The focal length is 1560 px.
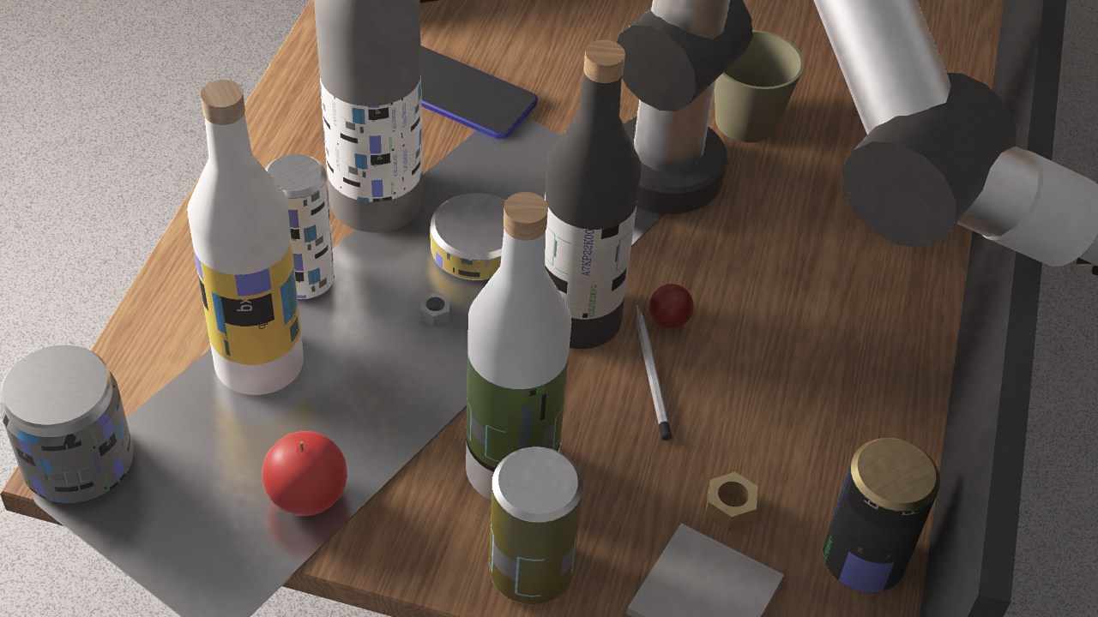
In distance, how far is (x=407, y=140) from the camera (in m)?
1.39

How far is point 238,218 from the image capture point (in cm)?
117.3

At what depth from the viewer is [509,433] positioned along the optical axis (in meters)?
1.19

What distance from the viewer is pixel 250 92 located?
2.52 meters

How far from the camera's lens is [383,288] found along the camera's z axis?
4.614ft

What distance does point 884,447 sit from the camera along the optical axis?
1.17 meters

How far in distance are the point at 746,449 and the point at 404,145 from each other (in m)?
0.40

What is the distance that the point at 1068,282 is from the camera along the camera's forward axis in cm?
232.7

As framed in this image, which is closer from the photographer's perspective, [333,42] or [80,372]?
[80,372]

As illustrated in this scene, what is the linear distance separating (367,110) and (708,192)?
13.46 inches

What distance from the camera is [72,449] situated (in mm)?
1184

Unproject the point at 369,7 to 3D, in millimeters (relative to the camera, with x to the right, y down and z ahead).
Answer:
(-146, -245, 1270)

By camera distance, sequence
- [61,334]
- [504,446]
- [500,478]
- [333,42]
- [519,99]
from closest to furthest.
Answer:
[500,478]
[504,446]
[333,42]
[519,99]
[61,334]

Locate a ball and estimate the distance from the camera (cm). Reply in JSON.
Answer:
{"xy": [671, 306], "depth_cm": 136.6}

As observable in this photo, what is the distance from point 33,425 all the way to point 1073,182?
0.78m

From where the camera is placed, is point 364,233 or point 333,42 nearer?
point 333,42

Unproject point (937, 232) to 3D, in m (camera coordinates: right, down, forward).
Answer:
(0.266, -0.052, 1.069)

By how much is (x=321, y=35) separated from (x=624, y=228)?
301 mm
